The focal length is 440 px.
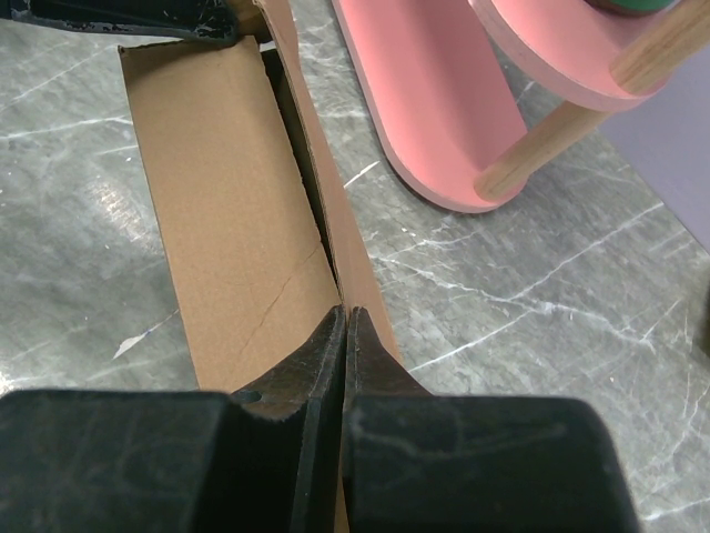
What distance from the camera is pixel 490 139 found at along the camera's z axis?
466 millimetres

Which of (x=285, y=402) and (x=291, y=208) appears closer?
(x=285, y=402)

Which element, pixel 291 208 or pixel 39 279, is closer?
pixel 291 208

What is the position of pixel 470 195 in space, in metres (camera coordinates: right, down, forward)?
(0.106, -0.067, 0.431)

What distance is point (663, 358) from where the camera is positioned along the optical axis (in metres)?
0.49

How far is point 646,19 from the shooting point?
321 mm

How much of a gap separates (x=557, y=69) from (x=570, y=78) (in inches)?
0.42

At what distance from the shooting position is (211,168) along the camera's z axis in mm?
183

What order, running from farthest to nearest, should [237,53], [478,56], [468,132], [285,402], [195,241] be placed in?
[478,56] > [468,132] > [237,53] > [195,241] > [285,402]

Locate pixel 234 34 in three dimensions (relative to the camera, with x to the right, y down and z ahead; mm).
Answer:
(-58, -104, 196)

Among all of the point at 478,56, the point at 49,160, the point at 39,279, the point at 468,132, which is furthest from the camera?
the point at 478,56

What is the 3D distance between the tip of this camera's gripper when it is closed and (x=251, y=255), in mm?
51

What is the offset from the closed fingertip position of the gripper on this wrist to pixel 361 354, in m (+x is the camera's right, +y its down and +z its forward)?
(0.005, 0.002, -0.049)

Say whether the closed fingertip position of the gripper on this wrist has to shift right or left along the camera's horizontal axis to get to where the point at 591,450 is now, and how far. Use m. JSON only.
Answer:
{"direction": "right", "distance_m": 0.022}

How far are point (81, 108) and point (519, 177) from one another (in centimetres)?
38.0

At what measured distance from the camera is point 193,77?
0.631 ft

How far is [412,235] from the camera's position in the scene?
429 millimetres

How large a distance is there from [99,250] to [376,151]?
26.6cm

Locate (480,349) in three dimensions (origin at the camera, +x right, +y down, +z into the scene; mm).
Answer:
(112, 81, 415)

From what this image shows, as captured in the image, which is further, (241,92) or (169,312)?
(169,312)

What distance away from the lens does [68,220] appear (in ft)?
1.08

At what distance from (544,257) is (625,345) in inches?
5.29

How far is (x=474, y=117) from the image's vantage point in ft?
1.53

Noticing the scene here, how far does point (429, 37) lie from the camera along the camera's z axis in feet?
1.59

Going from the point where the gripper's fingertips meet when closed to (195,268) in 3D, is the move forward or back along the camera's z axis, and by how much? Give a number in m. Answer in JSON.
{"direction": "forward", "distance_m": 0.023}

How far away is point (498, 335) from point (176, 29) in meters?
0.36

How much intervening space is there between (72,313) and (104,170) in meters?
0.12
